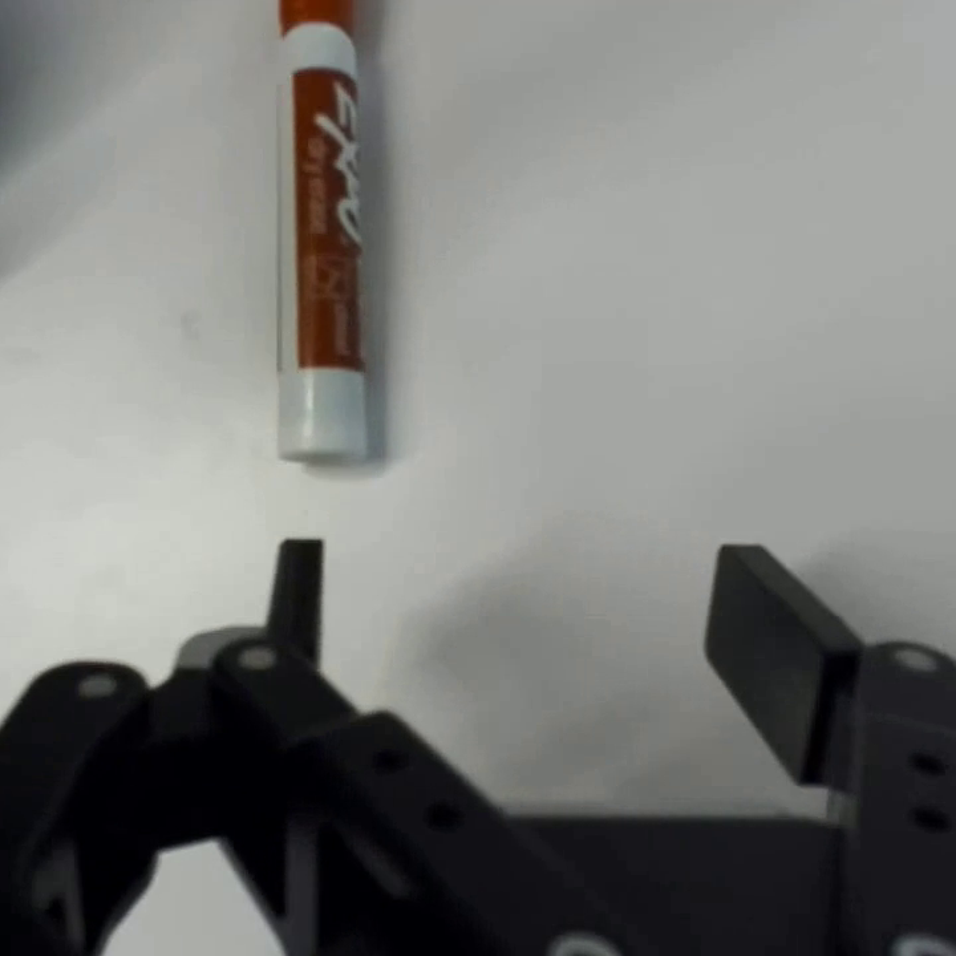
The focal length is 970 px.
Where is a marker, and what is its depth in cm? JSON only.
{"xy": [320, 353], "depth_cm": 19.8}
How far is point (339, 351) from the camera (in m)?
0.20
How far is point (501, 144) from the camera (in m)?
0.21
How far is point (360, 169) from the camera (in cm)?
21.5
